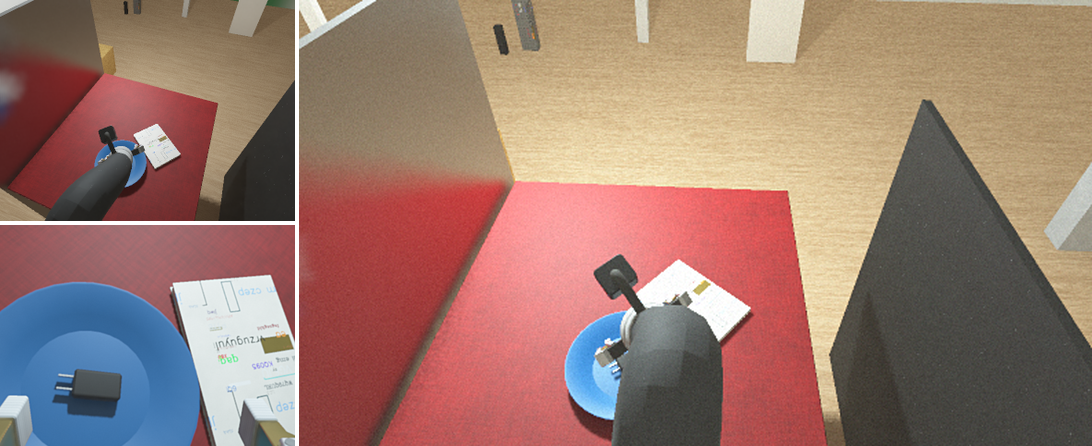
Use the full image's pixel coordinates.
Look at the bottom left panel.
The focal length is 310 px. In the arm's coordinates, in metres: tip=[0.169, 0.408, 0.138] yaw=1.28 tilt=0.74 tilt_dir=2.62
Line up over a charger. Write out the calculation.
Charger: at (94, 385)
Where the gripper would land if it went straight down: (98, 435)
Offset right in the picture ≈ -0.007 m
Offset up in the picture ≈ 0.046 m
Picture right, in the arm's axes = (cos(yaw), sin(yaw)) = (cos(1.28), sin(1.28)) = (0.287, 0.958)
Picture up, in the arm's axes = (-sin(yaw), cos(yaw)) = (-0.958, 0.287)
Move = offset right × picture right + offset up × picture up = -0.007 × (0.287, 0.958) + 0.046 × (-0.958, 0.287) = (-0.046, 0.006) m
Goal = tip + move = (0.169, 0.408) + (-0.046, 0.006) = (0.123, 0.414) m
Length of the move = √((-0.046)² + 0.006²) = 0.046 m
Lined up before moving (within 0.02 m)? 0.046 ≥ 0.02, so no
